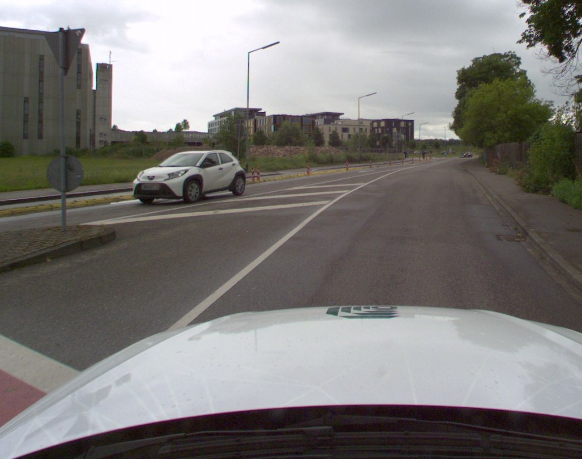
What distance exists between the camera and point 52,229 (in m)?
7.65

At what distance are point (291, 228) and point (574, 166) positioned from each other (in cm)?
1049

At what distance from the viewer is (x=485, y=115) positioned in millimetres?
37974

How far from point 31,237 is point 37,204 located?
669 cm

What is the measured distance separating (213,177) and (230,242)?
264 inches

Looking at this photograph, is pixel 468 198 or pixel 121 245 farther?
pixel 468 198

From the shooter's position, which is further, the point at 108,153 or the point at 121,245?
the point at 108,153

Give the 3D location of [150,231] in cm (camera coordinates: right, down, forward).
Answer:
(-238, -2, 819)

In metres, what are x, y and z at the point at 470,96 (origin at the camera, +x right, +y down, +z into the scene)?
(19.68, -14.08, 43.58)

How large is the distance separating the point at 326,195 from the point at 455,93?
51.4 metres

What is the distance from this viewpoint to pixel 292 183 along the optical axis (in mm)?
19721

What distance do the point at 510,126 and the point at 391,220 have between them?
32276 millimetres

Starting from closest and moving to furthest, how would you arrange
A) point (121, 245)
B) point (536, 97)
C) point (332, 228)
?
point (121, 245) → point (332, 228) → point (536, 97)

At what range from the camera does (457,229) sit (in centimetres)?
831

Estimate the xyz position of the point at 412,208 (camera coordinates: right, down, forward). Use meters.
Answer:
(3.19, -0.50, 11.10)

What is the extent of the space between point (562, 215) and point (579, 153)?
4.99 m

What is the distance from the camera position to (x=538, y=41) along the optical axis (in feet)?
74.4

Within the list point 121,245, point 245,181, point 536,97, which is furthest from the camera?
point 536,97

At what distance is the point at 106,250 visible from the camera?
683 centimetres

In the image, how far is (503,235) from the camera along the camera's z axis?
7.79m

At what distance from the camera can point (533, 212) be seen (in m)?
9.52

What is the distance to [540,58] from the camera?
80.4 ft
